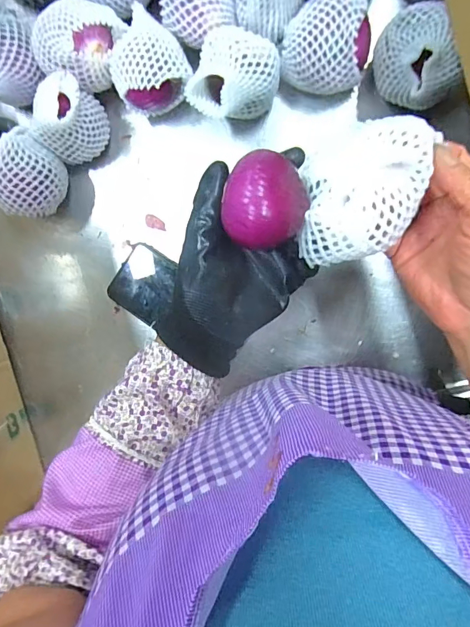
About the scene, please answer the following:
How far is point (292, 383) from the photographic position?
32.8cm

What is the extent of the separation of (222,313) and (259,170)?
0.346ft

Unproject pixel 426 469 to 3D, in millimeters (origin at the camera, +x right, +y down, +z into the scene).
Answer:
(95, 77, 207)

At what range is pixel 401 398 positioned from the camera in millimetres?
310

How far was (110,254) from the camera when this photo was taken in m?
0.51

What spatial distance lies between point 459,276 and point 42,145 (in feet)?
1.38

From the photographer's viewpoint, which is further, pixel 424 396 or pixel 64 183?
pixel 64 183

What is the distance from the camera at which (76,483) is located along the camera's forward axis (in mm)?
313

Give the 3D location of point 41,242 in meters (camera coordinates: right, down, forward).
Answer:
(-0.237, -0.087, 0.514)

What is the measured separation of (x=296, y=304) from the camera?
1.601 feet

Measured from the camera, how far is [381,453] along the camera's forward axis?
0.734ft

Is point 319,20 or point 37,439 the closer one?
point 319,20

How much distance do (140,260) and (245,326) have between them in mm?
227

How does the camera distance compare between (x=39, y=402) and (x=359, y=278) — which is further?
(x=39, y=402)

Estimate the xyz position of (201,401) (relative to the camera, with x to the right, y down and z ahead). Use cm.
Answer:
(-2.6, 7.0, 33.1)

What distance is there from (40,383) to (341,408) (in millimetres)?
413

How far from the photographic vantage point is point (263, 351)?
1.630 ft

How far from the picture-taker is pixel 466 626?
0.14 metres

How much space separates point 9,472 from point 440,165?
511 mm

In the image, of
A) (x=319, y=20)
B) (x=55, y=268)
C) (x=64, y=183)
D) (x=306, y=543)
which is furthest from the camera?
(x=55, y=268)

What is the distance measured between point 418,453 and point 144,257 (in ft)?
1.24

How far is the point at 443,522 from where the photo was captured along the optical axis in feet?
0.59

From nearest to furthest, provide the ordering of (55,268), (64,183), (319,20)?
1. (319,20)
2. (64,183)
3. (55,268)
